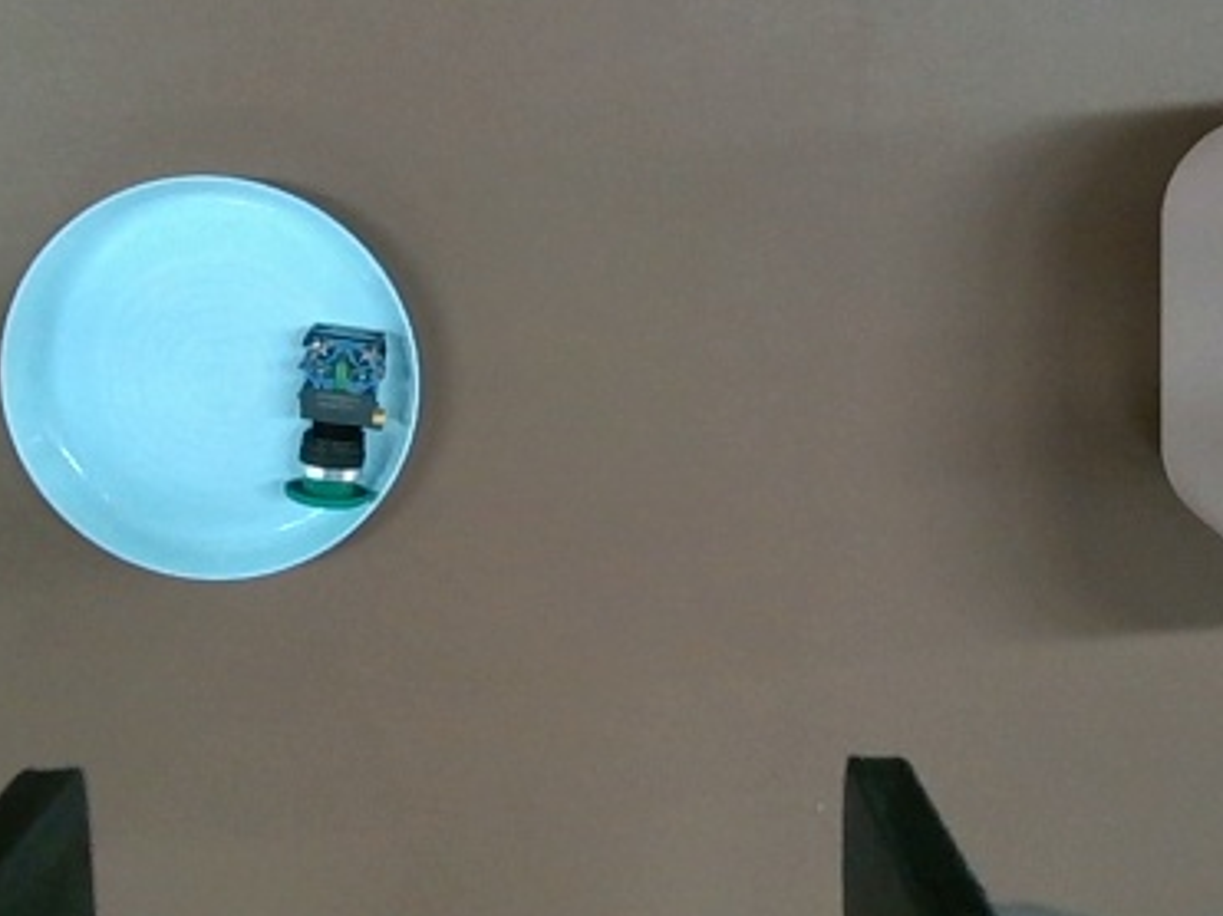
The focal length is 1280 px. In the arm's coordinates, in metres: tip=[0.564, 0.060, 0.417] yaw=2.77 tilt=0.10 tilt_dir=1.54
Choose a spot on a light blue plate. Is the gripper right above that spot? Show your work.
Light blue plate: pixel (159, 317)
Spot straight below the gripper: (500, 268)
Error right in the picture ~ -0.154 m
Error up in the picture ~ -0.018 m
Picture right, in the arm's axes = (cos(yaw), sin(yaw)) = (cos(2.77), sin(2.77)) = (-0.932, 0.363)
Picture up, in the arm's axes = (-sin(yaw), cos(yaw)) = (-0.363, -0.932)
Move = error right * picture right + error up * picture up = -0.154 * (-0.932, 0.363) + (-0.018) * (-0.363, -0.932) = (0.150, -0.039) m
Target = tip + move = (0.564, 0.060) + (0.150, -0.039) = (0.714, 0.021) m
Length of the move = sqrt(0.150**2 + (-0.039)**2) = 0.155 m
Lined up (within 0.02 m)? 0.155 >= 0.02, so no
